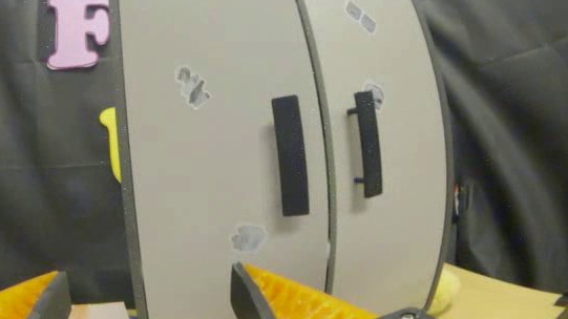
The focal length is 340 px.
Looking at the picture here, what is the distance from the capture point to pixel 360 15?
488mm

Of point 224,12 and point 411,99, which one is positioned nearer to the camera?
point 224,12

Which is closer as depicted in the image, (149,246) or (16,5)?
(149,246)

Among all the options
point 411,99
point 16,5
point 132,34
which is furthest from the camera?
point 16,5

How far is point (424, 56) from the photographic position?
52.4cm

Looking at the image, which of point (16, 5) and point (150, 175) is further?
point (16, 5)

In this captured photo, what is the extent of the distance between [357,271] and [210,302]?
0.22 meters

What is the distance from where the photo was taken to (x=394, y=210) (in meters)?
0.51

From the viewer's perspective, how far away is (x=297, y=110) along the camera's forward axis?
0.42 meters

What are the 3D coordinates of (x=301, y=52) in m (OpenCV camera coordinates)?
(0.032, -0.165, 0.456)

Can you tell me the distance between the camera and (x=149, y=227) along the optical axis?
43.0 cm

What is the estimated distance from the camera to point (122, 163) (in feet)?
1.38

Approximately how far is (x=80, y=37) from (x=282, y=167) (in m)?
1.07

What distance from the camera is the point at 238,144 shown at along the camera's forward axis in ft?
1.45

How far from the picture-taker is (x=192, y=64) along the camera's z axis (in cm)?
42.8

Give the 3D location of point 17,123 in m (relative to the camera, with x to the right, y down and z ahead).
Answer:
(-0.913, -0.117, 0.889)

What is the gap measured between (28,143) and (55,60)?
37.6 cm

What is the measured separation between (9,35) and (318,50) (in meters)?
1.18

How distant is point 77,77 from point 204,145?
880 millimetres

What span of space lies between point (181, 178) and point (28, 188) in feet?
2.86

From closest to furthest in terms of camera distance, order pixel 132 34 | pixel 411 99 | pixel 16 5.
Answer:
1. pixel 132 34
2. pixel 411 99
3. pixel 16 5

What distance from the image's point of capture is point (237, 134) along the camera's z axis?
0.44m

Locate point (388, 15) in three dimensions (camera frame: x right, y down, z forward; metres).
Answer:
(0.199, -0.250, 0.504)
